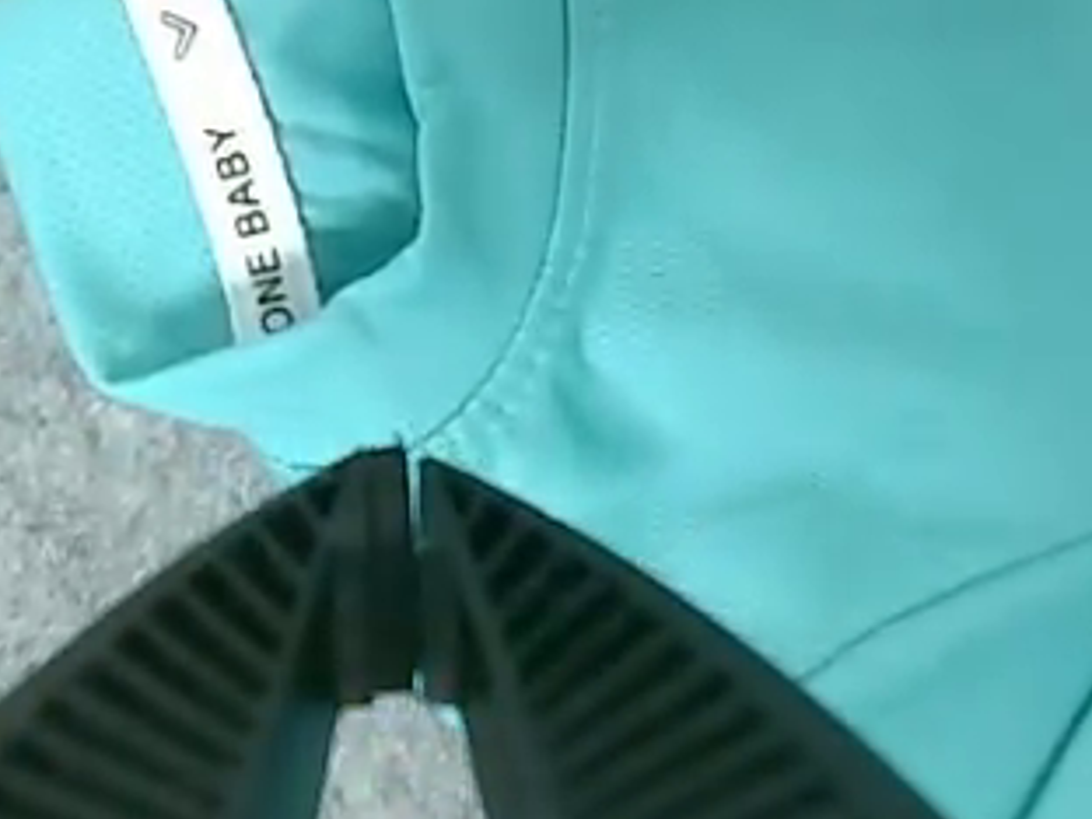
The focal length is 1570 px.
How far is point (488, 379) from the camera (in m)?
0.180
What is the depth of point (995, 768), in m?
0.196
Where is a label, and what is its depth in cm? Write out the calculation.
Pixel: (222, 169)
Opposite edges: (172, 130), (259, 102)
Span in pixels = sqrt((259 - 172)**2 + (130 - 102)**2) = 91 px
True span ~ 1.0 cm
Depth = focal length * true span / span in pixels = 1570 * 1.0 / 91 = 17.3 cm
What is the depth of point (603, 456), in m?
0.186
